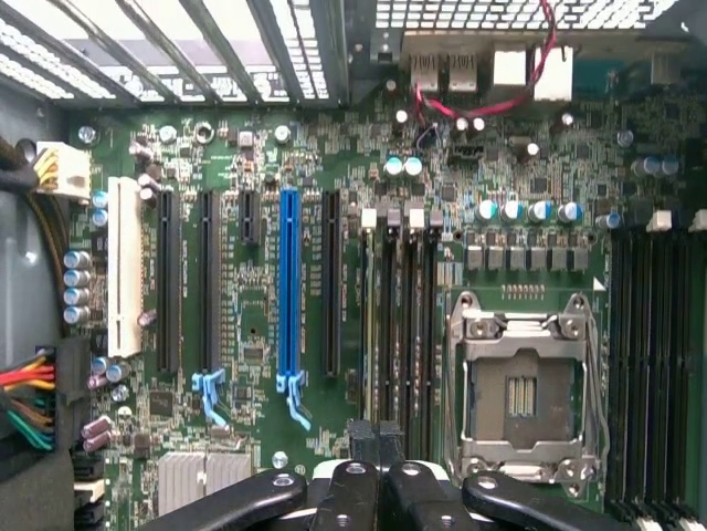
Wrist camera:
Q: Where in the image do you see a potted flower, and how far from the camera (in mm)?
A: no potted flower visible
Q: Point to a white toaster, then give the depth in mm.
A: not in frame
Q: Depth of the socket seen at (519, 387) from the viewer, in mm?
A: 220 mm
